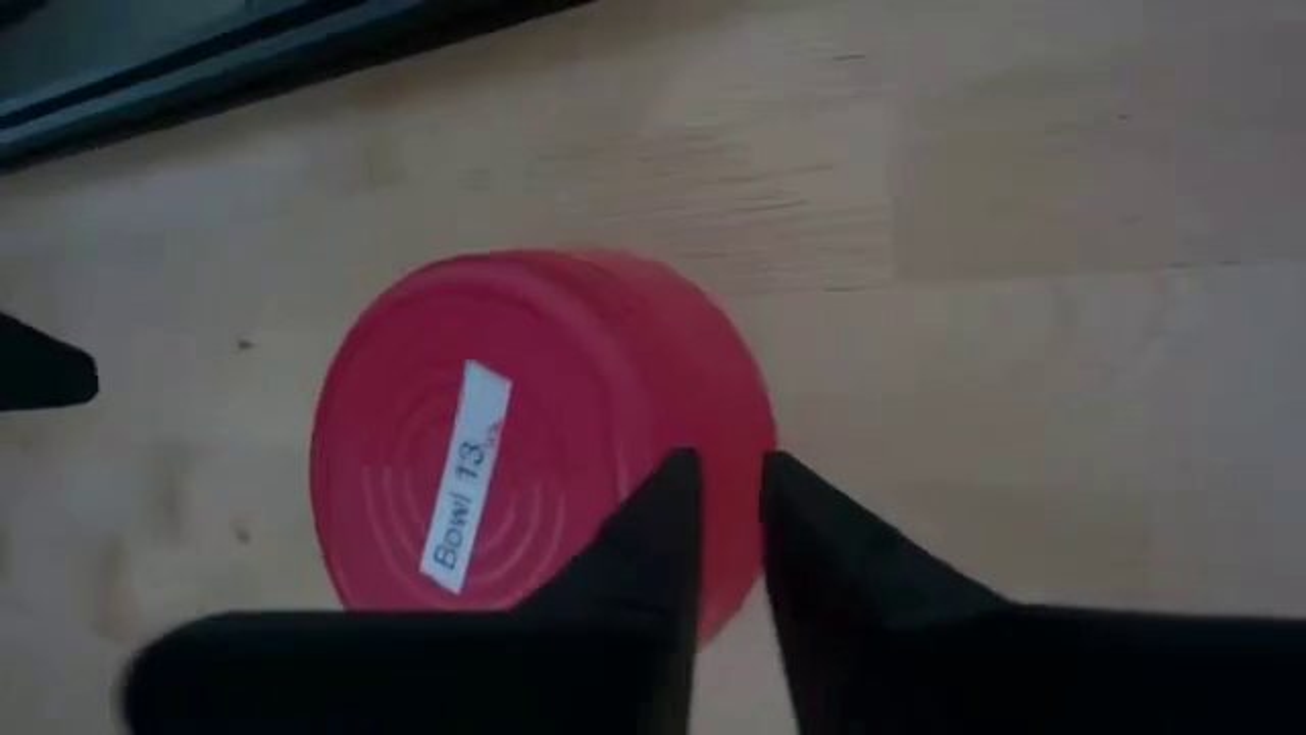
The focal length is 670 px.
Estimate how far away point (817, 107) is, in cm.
15.6
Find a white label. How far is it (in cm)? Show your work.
Pixel: (482, 399)
Edges: (441, 585), (490, 372)
Size in pixels = sqrt((490 - 441)^2 + (585 - 372)^2) = 219 px
Physical size ≈ 4.7 cm
Depth = focal length * physical size / size in pixels = 670 * 4.7 / 219 = 14.4 cm
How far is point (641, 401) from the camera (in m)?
0.122
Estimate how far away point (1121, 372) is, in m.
0.130
